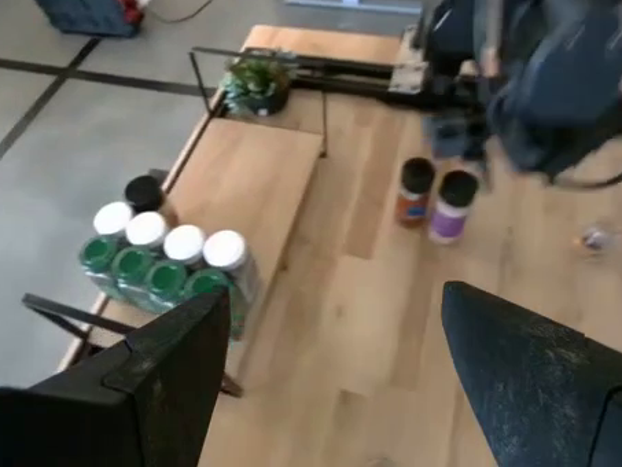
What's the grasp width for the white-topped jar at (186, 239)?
4.4 cm

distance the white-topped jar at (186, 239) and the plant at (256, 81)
36.1 cm

